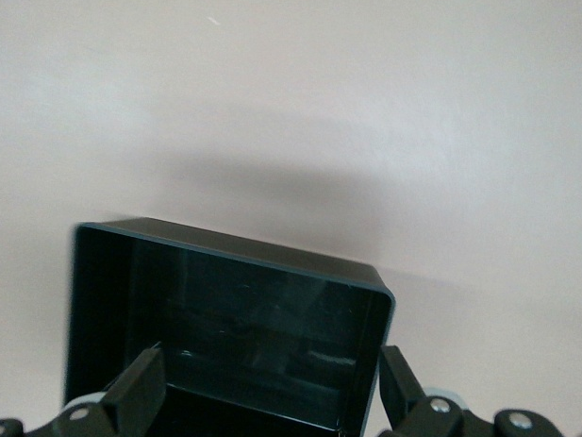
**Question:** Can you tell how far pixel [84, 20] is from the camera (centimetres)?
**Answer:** Somewhere near 44.1 cm.

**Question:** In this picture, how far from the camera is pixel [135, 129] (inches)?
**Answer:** That's 17.7 in.

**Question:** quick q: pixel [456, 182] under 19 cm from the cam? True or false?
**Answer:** False.

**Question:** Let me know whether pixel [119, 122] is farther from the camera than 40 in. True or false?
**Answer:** False.

